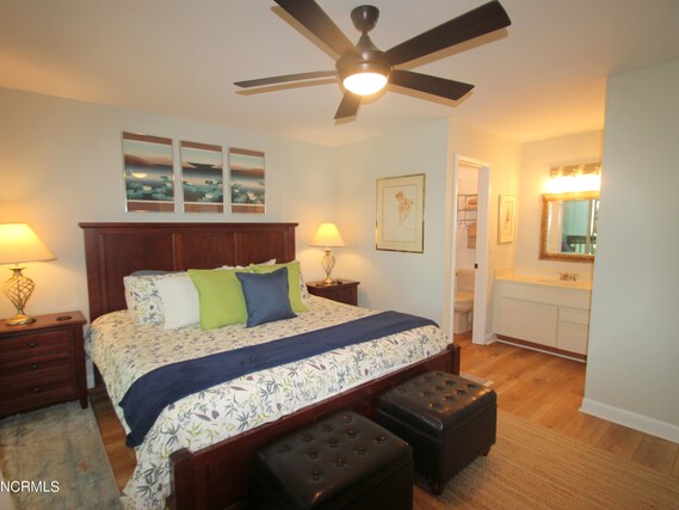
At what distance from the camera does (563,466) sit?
6.89ft

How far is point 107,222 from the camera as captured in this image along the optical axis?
2.93 m

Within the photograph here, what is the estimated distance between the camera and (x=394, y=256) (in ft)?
13.1

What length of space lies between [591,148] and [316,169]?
3102 mm

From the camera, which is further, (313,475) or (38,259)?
(38,259)

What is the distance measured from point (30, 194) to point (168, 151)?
1114mm

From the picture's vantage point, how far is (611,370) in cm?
263

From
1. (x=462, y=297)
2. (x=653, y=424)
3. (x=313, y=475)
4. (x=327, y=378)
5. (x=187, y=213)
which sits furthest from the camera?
(x=462, y=297)

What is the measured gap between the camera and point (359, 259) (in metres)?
4.41

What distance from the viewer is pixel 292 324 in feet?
8.50

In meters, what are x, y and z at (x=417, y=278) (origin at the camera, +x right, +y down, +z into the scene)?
(0.83, 0.26, 3.78)

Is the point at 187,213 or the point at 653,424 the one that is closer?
the point at 653,424

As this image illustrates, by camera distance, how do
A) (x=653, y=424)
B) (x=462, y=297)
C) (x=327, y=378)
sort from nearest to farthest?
(x=327, y=378) < (x=653, y=424) < (x=462, y=297)

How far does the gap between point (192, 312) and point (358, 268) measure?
2.32 m

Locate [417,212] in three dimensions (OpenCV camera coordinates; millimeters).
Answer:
(818, -454, 3713)

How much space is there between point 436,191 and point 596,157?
6.24ft

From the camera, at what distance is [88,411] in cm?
262

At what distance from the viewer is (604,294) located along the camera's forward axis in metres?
2.63

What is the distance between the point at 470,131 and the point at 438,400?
2825 millimetres

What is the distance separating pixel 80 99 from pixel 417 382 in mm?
3393

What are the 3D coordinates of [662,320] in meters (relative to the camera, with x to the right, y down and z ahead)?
(2.18, 0.44, 2.39)

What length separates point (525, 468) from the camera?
2.08m

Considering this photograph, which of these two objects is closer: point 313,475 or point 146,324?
point 313,475
